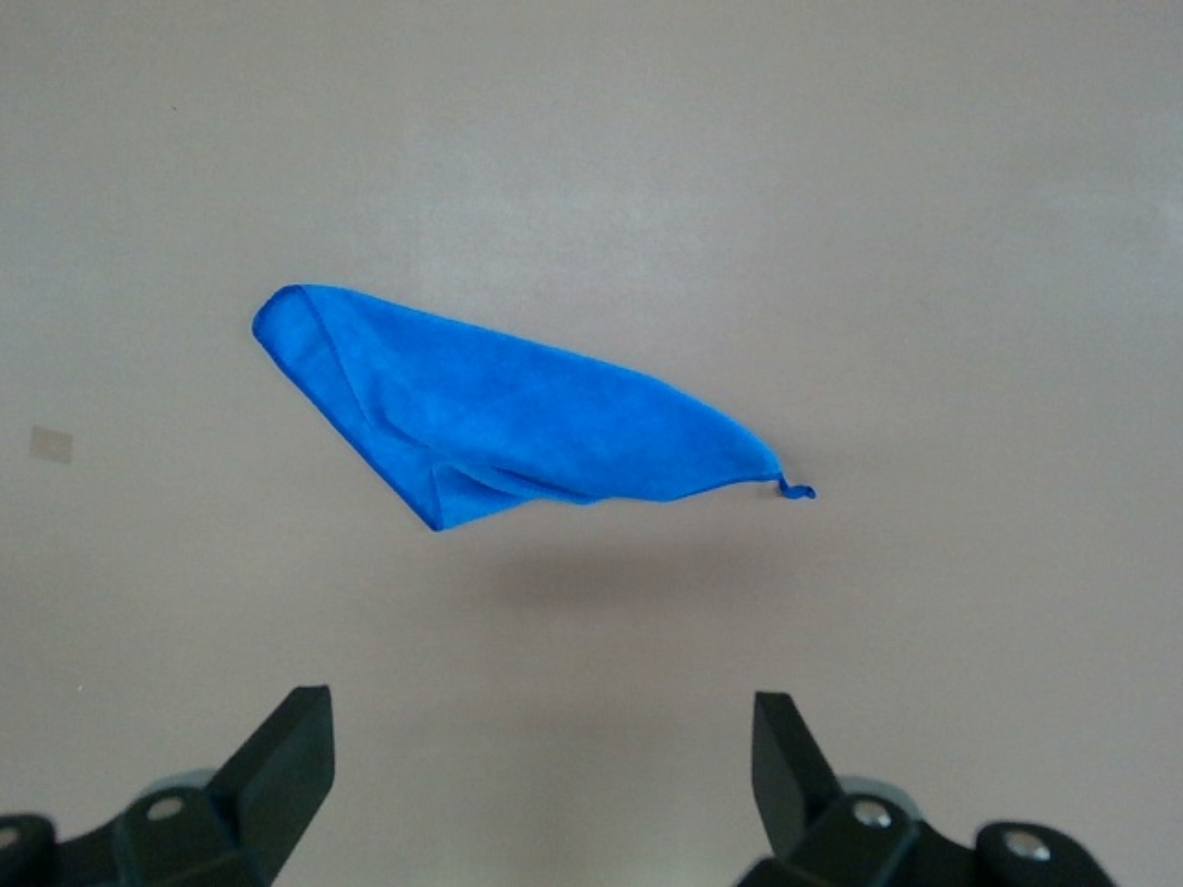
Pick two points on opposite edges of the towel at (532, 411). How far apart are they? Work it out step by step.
Real span ≈ 12.6 cm
Opposite edges: (505, 509), (551, 347)
Span in pixels = √((551 − 505)² + (509 − 347)²) = 168 px
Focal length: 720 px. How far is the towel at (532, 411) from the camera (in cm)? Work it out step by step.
Distance from the camera = focal length × real span / span in pixels = 720 × 12.6 / 168 = 54.0 cm
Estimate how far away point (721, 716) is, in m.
0.575
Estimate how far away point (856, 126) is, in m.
0.509
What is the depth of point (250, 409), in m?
0.530
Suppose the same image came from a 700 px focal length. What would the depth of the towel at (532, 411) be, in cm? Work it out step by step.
Distance from the camera = focal length × real span / span in pixels = 700 × 12.6 / 168 = 52.5 cm
